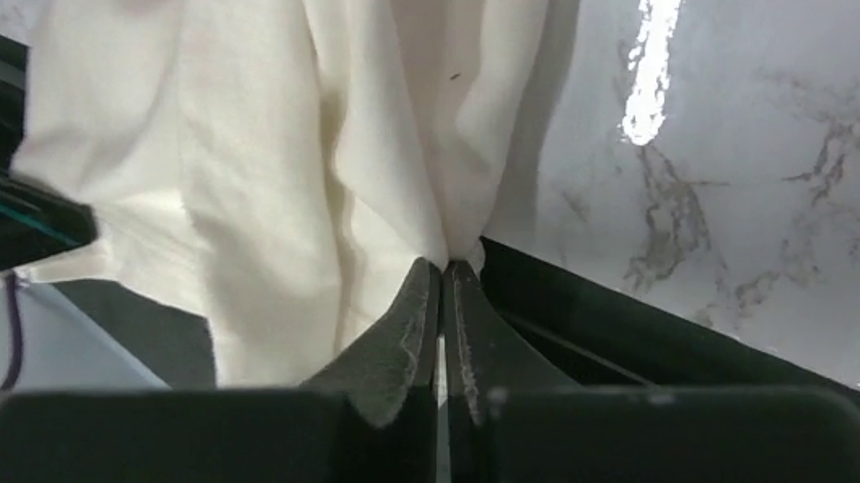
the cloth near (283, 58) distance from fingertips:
60 millimetres
